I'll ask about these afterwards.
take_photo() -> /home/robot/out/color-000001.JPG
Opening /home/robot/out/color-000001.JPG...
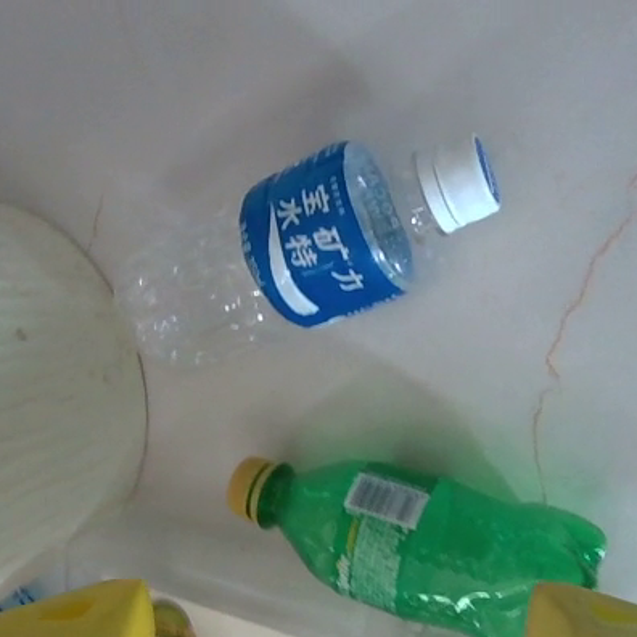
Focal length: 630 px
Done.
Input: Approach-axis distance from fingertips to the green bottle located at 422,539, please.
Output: 120 mm
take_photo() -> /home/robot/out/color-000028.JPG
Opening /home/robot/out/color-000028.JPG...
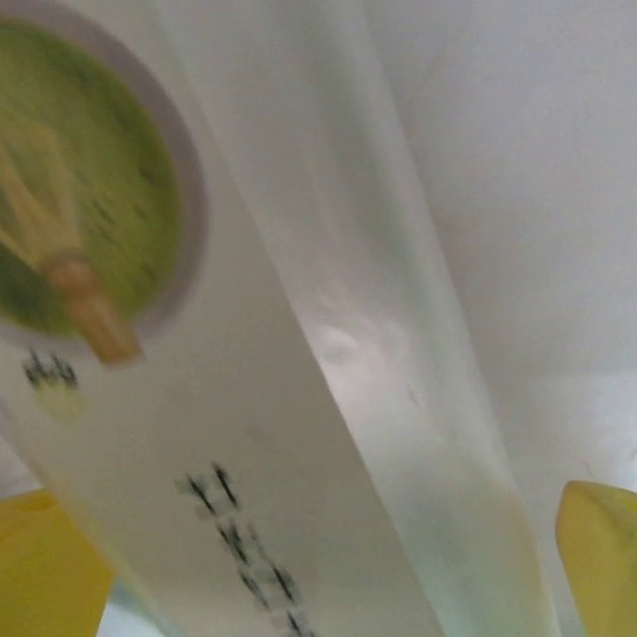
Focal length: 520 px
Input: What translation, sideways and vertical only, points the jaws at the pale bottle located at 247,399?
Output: Left: 11 mm, up: 37 mm
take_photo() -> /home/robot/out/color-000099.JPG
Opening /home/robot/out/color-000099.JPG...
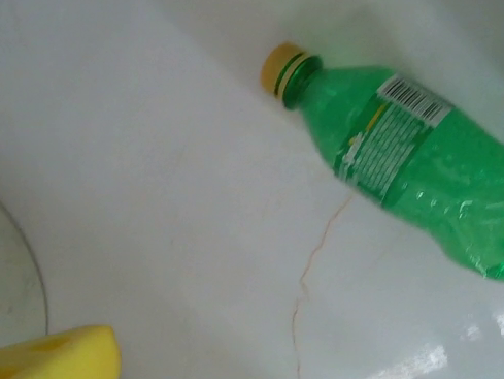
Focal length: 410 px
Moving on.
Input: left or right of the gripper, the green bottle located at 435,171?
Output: Right
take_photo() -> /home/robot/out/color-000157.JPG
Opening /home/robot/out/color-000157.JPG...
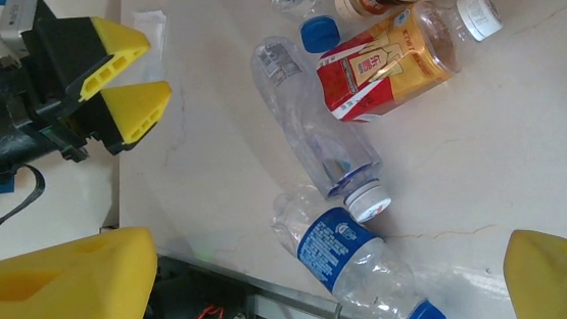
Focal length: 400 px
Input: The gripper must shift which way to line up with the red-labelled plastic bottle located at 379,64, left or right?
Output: Right
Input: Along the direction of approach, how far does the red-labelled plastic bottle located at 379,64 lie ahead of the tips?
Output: 189 mm
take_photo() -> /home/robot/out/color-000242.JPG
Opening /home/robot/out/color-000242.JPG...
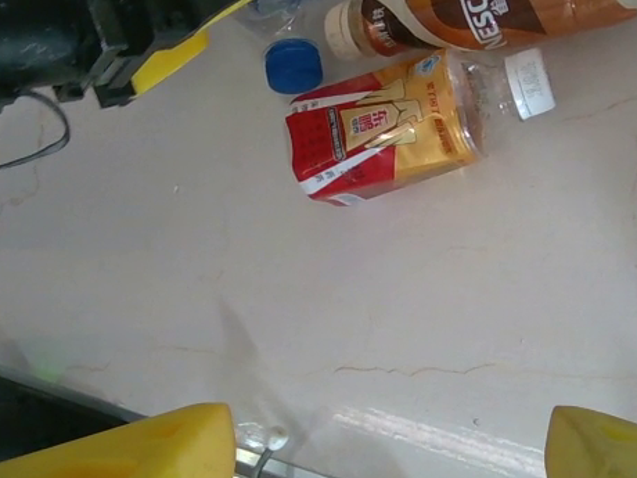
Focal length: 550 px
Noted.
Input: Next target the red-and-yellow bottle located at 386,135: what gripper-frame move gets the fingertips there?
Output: Left: 2 mm, up: 0 mm, forward: 183 mm
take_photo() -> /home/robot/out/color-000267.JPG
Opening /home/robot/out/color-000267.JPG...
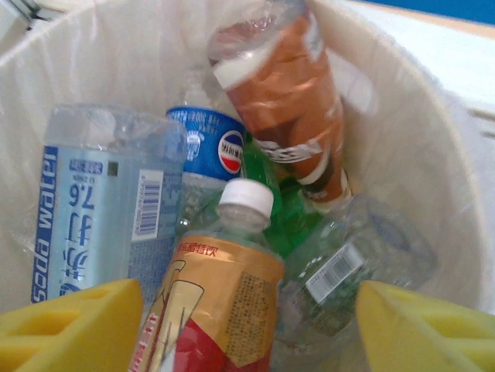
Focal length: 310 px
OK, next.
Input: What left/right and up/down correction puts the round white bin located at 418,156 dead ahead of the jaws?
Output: Right: 80 mm, up: 20 mm
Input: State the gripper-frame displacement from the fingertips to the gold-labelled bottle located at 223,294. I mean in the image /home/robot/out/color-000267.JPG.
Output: Left: 11 mm, down: 26 mm, forward: 25 mm
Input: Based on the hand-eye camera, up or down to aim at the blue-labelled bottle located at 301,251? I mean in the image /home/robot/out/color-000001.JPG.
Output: Up
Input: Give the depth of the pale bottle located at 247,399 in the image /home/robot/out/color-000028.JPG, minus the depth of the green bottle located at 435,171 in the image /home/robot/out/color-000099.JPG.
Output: -109 mm
